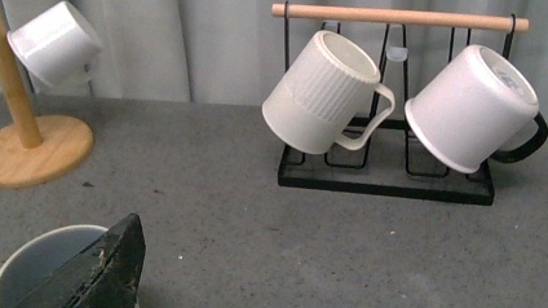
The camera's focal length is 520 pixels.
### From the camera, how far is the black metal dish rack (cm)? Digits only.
57.9

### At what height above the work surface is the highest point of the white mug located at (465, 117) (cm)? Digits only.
15.9

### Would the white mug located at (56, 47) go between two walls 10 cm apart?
Yep

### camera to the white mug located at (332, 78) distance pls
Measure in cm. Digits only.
46.0

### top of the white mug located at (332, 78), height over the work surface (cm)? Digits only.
16.1

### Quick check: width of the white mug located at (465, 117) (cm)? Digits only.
10.8

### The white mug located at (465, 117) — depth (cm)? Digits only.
45.0

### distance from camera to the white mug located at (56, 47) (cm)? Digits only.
51.9

